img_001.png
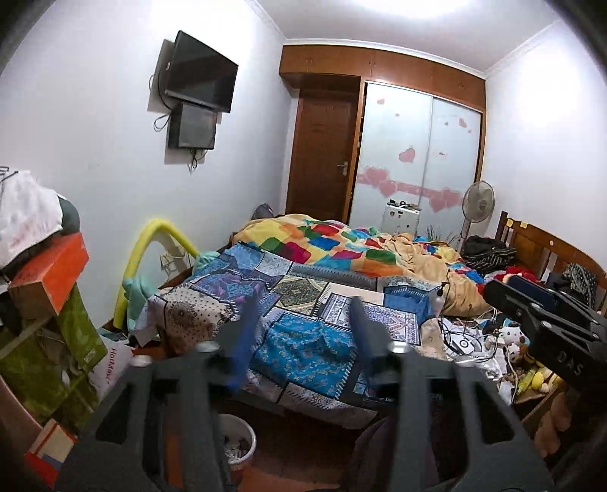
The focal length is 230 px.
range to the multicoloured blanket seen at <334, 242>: 1.3 metres
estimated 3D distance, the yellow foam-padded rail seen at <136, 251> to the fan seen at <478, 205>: 2.7 metres
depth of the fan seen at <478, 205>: 1.7 metres
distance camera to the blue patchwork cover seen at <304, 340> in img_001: 0.6 metres
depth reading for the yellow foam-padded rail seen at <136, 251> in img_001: 1.0 metres
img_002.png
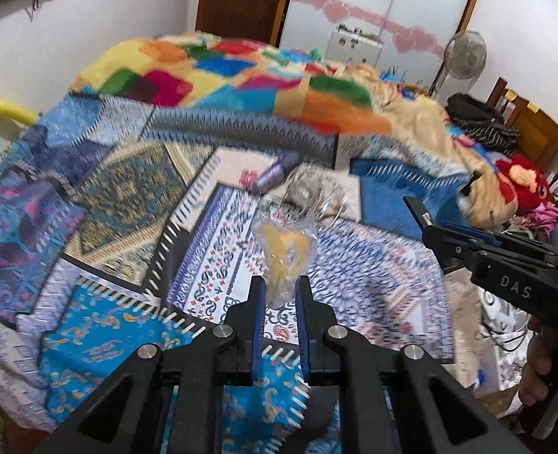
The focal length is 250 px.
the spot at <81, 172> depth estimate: 0.3 metres
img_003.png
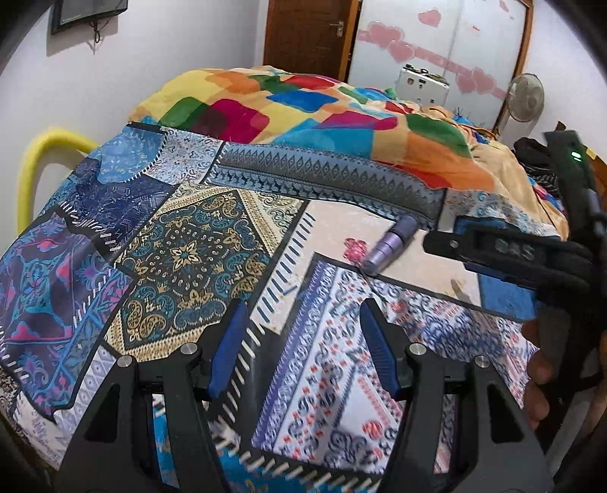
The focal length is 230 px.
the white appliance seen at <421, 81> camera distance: 1.1 metres
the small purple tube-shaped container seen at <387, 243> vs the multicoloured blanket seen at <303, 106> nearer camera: The small purple tube-shaped container
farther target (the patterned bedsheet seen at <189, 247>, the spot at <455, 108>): The spot at <455, 108>
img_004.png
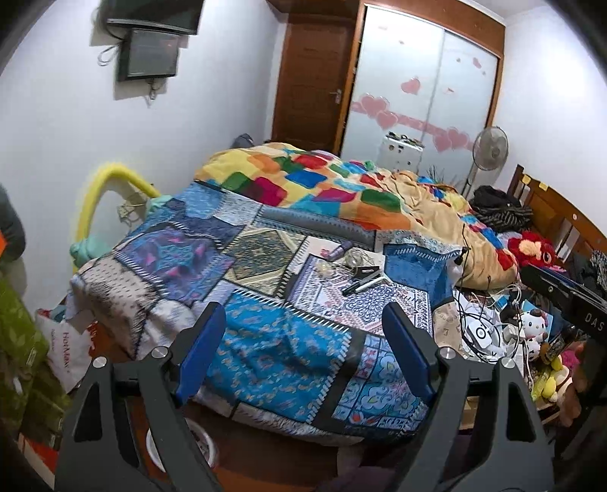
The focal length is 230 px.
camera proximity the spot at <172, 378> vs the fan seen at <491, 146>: The spot at <172, 378>
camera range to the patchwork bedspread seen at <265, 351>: 0.4 metres
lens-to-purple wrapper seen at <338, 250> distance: 0.6 metres
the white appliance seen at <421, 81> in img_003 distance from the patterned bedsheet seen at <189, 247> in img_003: 1.7 metres
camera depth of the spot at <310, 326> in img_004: 0.4 metres
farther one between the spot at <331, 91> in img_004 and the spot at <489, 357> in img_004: The spot at <331, 91> in img_004
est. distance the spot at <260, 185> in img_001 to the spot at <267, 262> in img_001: 1.7 metres
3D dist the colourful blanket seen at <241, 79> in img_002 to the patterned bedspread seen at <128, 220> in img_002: 0.4 metres
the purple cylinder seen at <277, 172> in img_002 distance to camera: 0.3 metres
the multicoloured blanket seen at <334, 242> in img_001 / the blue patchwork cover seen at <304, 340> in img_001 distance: 0.7 metres
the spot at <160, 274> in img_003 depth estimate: 0.2 metres
